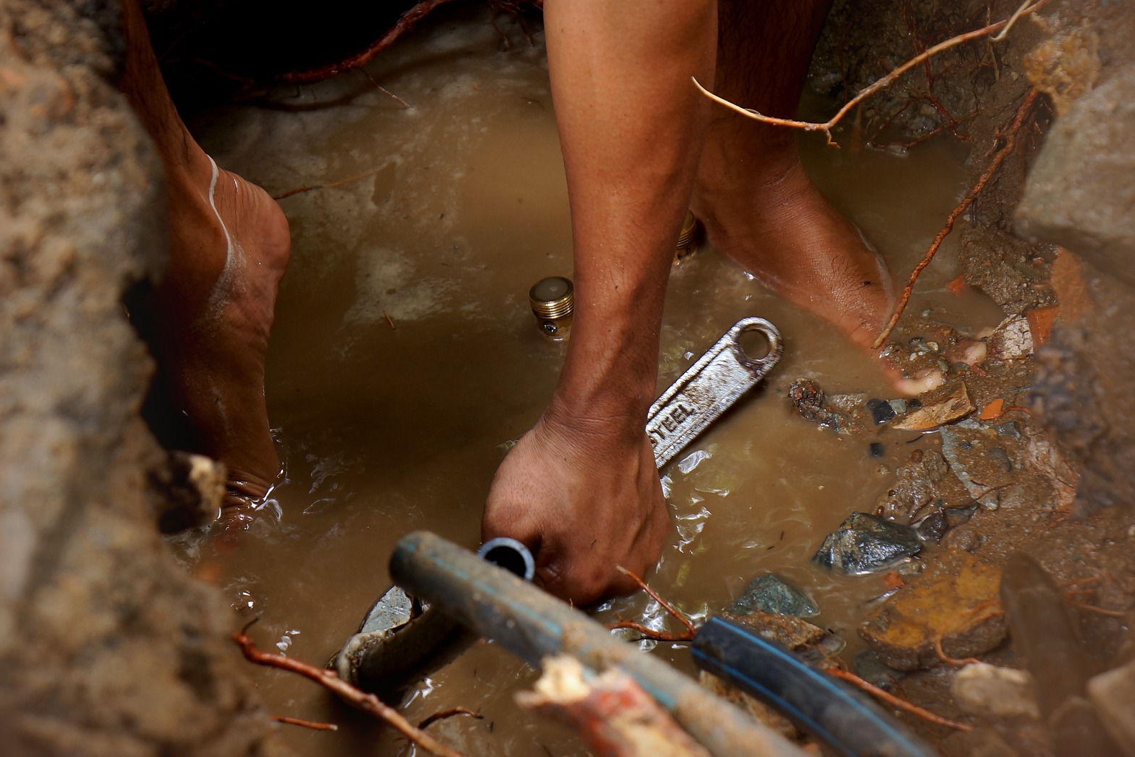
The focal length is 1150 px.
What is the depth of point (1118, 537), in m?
0.52
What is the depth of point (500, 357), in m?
0.78
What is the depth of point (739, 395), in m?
0.71
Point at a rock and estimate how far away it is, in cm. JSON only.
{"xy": [940, 616], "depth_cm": 55.6}
